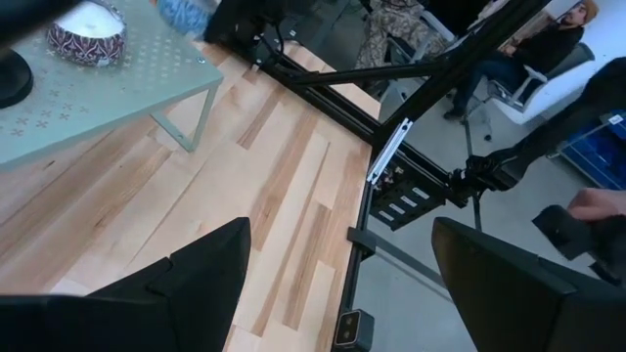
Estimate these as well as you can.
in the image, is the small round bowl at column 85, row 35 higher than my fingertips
yes

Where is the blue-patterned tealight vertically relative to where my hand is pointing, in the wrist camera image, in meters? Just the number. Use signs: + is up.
0.099

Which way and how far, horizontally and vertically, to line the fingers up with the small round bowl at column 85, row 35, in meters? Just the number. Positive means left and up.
(0.213, 0.082)

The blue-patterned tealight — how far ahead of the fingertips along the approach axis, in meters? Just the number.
0.291

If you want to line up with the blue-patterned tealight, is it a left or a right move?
left

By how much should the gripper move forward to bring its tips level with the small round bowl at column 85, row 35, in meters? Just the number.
0.205

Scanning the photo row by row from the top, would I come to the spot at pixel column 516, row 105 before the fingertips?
yes

